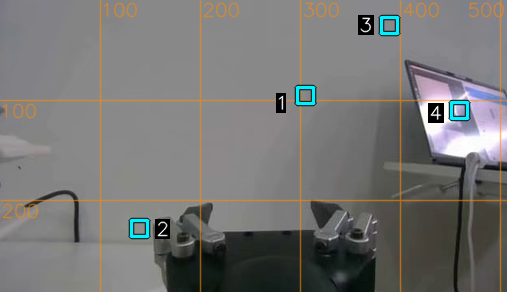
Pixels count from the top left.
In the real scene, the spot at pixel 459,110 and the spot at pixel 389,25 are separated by 10.3 in, point to point.
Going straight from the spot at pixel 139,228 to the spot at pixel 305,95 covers 17.9 in.
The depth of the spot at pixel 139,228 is 21.3 in.
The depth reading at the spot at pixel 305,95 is 24.2 in.
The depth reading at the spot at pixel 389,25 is 26.1 in.
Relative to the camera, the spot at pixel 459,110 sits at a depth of 24.4 in.
